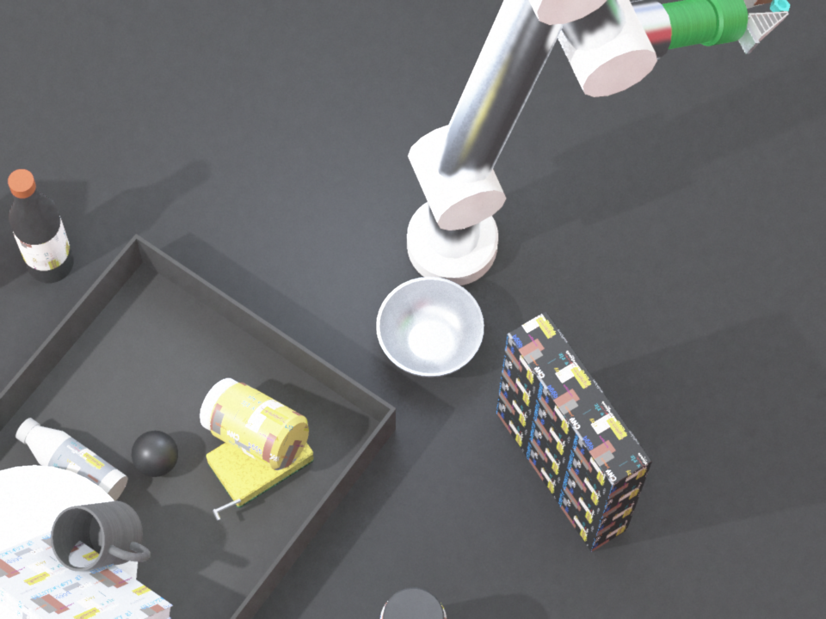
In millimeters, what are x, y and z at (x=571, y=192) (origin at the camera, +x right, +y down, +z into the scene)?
(207, -153, 2674)

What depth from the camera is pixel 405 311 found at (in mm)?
2589

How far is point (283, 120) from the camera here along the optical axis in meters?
2.711

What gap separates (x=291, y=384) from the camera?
8.399 feet

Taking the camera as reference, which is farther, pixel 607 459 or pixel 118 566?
pixel 118 566

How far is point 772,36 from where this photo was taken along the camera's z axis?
2771 millimetres

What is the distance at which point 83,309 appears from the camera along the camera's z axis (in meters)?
2.537

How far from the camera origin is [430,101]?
8.940 ft

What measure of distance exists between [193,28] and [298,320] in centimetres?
45.3

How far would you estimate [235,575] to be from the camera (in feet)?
8.078

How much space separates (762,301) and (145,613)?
0.886 m

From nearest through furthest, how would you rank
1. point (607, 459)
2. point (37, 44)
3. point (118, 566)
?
point (607, 459)
point (118, 566)
point (37, 44)

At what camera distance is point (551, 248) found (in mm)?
2642

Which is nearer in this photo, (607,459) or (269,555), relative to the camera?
(607,459)

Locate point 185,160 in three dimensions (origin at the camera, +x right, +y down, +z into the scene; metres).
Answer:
(-0.299, -0.196, 2.686)

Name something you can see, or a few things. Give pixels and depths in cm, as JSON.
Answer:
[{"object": "bottle", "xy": [70, 456], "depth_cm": 246.8}, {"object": "mug", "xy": [100, 534], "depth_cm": 241.3}]

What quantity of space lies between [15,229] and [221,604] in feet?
1.703

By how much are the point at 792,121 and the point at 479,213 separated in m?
0.515
